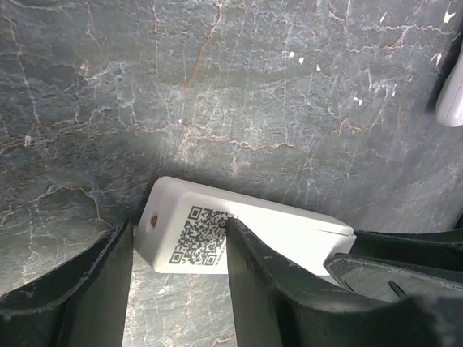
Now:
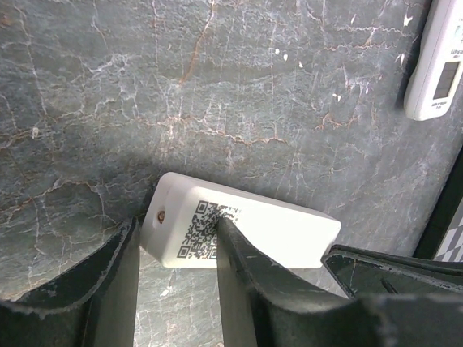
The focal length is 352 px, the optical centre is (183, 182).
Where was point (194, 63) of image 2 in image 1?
[197, 69]
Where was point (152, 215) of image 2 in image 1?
[145, 219]
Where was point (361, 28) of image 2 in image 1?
[391, 27]
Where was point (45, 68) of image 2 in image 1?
[37, 77]
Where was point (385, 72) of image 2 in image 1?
[417, 74]
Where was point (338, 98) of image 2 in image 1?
[359, 102]
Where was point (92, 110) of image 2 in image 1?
[86, 118]
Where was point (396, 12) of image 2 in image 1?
[436, 8]
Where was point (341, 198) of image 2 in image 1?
[356, 203]
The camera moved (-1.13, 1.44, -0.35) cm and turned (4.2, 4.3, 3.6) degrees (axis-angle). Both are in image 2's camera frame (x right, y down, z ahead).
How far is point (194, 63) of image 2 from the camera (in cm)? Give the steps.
Same point in image 1: (197, 69)
Lens distortion: small
Without the rotation = (197, 69) rotated by (-4.2, -4.3, -3.6) degrees = (164, 97)
Disparity in y = 97 − 63 = 34 px
Pixels from centre = 97 − 182 = -85 px
Depth = (focal length × move down − pixels from centre × move ahead) / disparity = (352 × 1.44 − (-85) × (-0.35)) / 34 = (506.88 − 29.75) / 34 = 477.13 / 34 = 14.0 cm
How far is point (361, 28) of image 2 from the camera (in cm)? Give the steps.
Same point in image 1: (391, 27)
Lens distortion: small
Without the rotation = (391, 27) rotated by (-4.2, -4.3, -3.6) degrees = (343, 51)
Disparity in y = 51 − 28 = 23 px
Pixels from centre = 51 − 182 = -131 px
Depth = (focal length × move down − pixels from centre × move ahead) / disparity = (352 × 1.44 − (-131) × (-0.35)) / 23 = (506.88 − 45.85) / 23 = 461.03 / 23 = 20.0 cm
